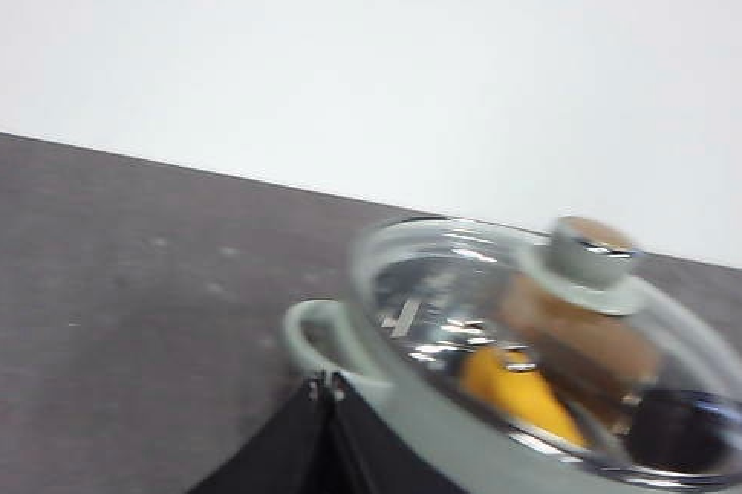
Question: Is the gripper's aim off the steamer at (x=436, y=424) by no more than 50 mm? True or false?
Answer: false

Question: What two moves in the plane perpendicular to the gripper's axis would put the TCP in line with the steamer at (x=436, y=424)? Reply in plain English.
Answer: The alignment correction needed for the steamer at (x=436, y=424) in the gripper frame is 4.9 cm to the right and 10.3 cm down.

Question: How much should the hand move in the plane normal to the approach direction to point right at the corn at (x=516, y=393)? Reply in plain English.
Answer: The alignment correction needed for the corn at (x=516, y=393) in the gripper frame is 11.2 cm to the right and 14.8 cm down.

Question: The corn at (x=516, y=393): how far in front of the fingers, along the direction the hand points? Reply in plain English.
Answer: The fingertips would come level with the corn at (x=516, y=393) after a forward move of 23.9 cm.

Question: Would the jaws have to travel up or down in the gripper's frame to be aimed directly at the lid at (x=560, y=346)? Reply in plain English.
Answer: In the end effector's frame, the vertical direction toward the lid at (x=560, y=346) is down.

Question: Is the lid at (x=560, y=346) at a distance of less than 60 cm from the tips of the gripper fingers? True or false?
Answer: true

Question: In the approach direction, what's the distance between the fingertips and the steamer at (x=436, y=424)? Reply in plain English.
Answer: The approach depth from the fingertips to the steamer at (x=436, y=424) is about 14.2 cm.

